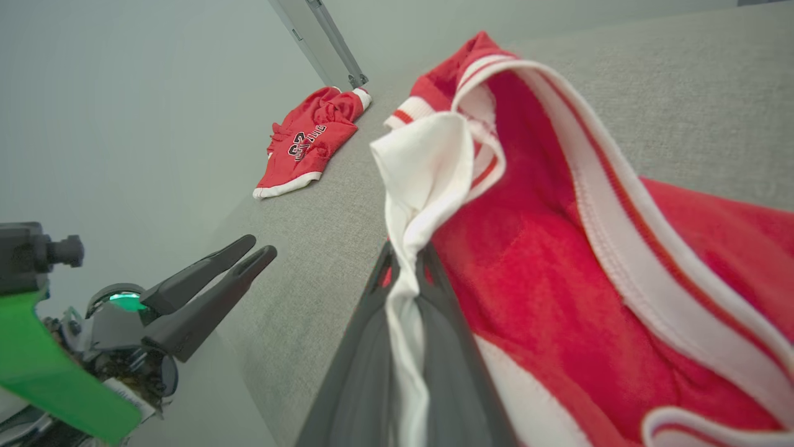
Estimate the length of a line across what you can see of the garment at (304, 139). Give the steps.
Physical size ≈ 19.4 cm
Edges: (260, 198), (341, 92)
Size in the image = √((341 − 260)² + (198 − 92)²) = 133 px
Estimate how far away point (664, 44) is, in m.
0.234
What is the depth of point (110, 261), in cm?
62.2
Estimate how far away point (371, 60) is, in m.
1.002
